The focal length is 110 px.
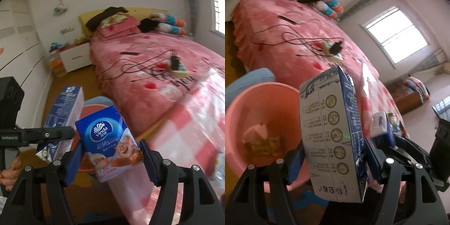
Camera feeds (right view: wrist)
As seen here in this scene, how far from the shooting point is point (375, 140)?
0.420ft

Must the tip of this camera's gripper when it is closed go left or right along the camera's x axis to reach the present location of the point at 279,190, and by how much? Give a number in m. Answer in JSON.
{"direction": "left", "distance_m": 0.030}

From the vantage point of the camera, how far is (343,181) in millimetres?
77

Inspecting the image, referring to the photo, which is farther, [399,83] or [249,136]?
[399,83]

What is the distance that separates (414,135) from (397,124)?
98.6 cm

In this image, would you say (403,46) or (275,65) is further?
(403,46)

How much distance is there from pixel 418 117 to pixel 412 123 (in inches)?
6.52

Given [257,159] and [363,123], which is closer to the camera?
[363,123]

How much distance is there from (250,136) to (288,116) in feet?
0.591

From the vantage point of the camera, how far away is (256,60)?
0.350 meters

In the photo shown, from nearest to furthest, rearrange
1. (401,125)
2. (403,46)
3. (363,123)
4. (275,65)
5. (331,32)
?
(363,123), (275,65), (401,125), (331,32), (403,46)

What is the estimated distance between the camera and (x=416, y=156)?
14.9cm

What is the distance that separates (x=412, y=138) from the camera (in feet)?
3.563

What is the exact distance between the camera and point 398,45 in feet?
6.762

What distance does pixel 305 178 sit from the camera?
0.162 metres

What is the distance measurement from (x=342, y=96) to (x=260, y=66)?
476mm

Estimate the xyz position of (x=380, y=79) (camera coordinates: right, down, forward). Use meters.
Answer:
(1.157, -0.896, 2.613)

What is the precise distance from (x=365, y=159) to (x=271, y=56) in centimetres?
44.9

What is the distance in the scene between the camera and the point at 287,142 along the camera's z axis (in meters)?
0.345

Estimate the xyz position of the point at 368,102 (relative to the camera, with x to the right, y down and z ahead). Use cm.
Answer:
(8.8, -3.0, 29.6)

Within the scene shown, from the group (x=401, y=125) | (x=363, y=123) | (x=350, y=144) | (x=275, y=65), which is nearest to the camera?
(x=350, y=144)

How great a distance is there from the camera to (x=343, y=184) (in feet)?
0.250

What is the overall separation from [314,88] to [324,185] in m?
0.098

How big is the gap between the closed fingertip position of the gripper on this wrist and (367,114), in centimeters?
15.1

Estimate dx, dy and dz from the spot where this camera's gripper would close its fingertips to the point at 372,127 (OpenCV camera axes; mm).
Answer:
(50, -15, 8)

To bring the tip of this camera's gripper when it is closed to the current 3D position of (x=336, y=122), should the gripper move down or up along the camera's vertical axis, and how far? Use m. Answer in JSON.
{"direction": "up", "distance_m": 0.028}

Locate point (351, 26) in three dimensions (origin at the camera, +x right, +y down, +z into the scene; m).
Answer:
(0.399, -2.340, 2.165)
